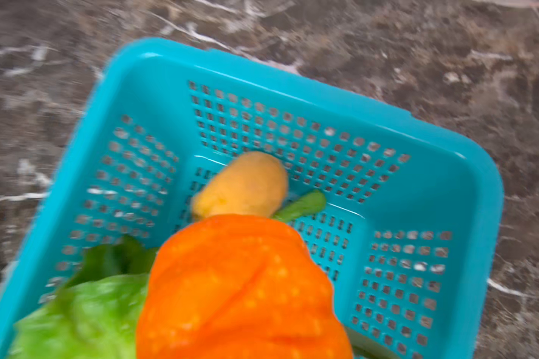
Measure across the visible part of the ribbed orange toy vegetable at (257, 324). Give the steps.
Real span ≈ 5.0 cm
Edge pixels: (138, 324), (339, 324)
Span in the image = 339 - 138 = 201 px
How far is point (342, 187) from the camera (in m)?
0.231
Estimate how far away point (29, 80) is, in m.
0.298
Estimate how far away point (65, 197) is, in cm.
16.2
